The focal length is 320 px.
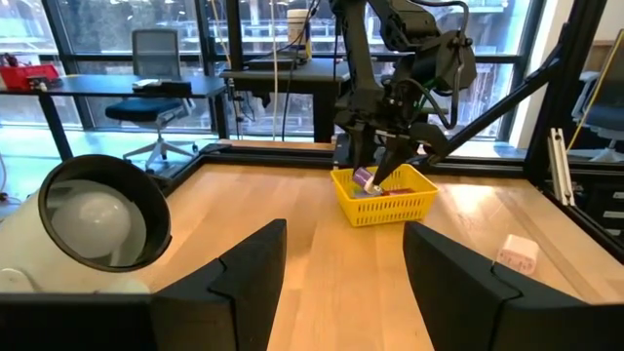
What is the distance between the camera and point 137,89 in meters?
1.885

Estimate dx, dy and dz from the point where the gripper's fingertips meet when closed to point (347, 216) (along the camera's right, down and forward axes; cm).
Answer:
(4.4, 4.4, 41.0)

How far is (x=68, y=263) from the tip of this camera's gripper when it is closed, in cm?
23.6

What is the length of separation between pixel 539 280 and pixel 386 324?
0.217 meters

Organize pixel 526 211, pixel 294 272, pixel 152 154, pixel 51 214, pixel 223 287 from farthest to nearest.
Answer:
1. pixel 152 154
2. pixel 526 211
3. pixel 294 272
4. pixel 51 214
5. pixel 223 287

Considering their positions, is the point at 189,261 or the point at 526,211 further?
the point at 526,211

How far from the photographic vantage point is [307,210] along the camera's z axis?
1.806 feet

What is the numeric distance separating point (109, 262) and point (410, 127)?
394mm

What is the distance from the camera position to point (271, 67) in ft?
3.770

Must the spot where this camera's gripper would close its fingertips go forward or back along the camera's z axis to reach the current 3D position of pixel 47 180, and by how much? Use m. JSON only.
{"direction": "forward", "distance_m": 0.127}

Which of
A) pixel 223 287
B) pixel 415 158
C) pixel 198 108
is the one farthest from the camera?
pixel 198 108

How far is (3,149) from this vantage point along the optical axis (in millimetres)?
3255

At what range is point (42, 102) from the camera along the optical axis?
7.629 feet

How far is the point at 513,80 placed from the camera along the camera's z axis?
10.386 feet

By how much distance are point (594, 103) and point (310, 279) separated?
305.4 cm

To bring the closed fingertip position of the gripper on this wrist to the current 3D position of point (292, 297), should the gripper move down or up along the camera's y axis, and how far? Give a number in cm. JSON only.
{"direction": "down", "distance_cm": 12.1}

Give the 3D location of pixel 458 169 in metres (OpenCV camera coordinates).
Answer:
(0.307, -0.020, 0.673)

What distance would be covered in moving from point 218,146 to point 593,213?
2.776 ft

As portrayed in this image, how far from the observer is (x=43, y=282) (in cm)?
24.8

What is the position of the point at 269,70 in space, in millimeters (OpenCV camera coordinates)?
(-164, -390, 1137)

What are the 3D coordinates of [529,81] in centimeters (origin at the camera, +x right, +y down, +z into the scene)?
(40.4, -18.3, 58.7)

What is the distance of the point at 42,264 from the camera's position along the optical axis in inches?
9.36

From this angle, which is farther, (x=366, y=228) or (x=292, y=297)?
(x=366, y=228)

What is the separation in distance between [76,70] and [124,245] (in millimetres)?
4197

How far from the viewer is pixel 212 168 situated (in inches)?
28.20

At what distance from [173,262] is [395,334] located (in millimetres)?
296

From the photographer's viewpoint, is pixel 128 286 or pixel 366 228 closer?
pixel 128 286
